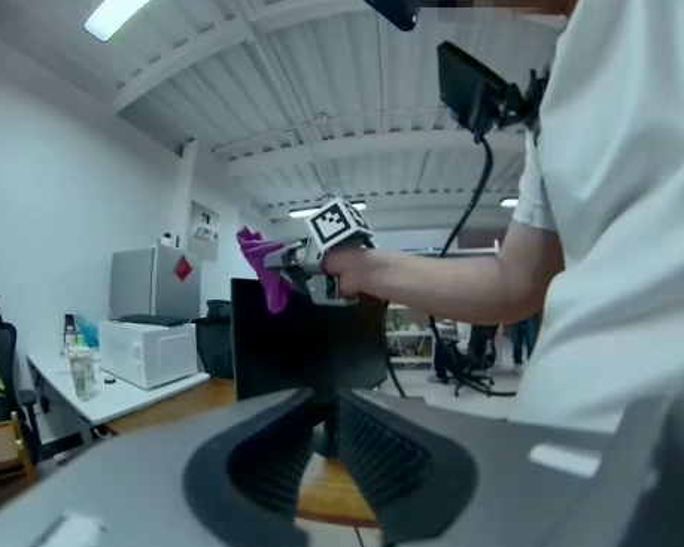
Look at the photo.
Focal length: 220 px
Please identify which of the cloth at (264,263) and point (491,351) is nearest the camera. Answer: The cloth at (264,263) is closer to the camera.
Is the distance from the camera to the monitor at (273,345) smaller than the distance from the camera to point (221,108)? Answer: yes
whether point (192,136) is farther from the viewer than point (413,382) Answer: no
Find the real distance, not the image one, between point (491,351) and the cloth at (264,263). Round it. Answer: Around 2.5 m, point to point.
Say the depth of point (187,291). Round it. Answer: I'd estimate 1.4 m.
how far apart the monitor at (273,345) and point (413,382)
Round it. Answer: My estimate is 2.6 m.
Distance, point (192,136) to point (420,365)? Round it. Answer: Approximately 4.1 m.
